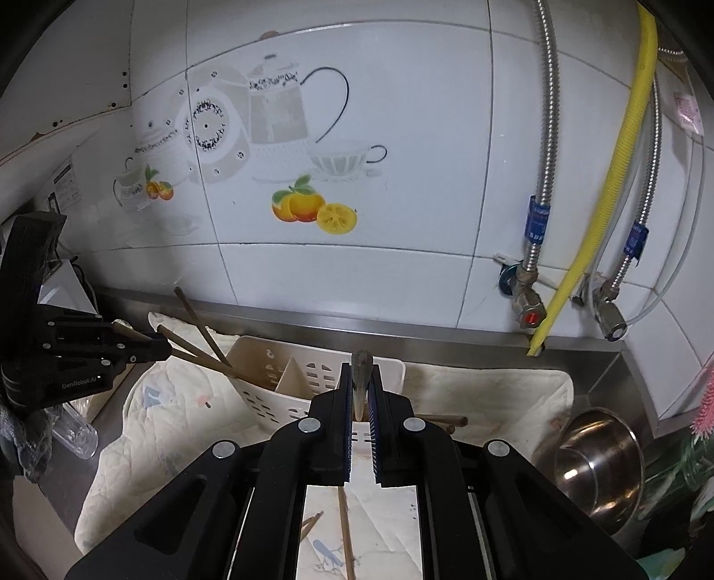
* **distance from camera to the surface at (x=313, y=389) (millimeters):** 344
* **distance camera to the surface at (x=288, y=206) (millimeters):** 293
* **camera depth of the surface at (x=476, y=158) (millimeters):** 219
